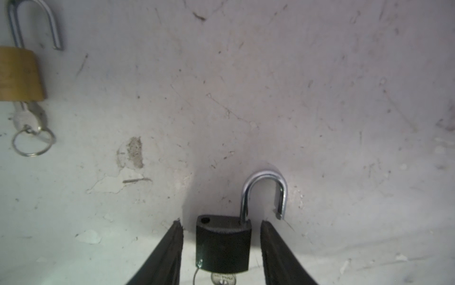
Query: Range to the black padlock seen at x=223, y=244?
A: 17.0 cm
B: 9.0 cm
C: 32.2 cm
D: 61.0 cm
Result: B
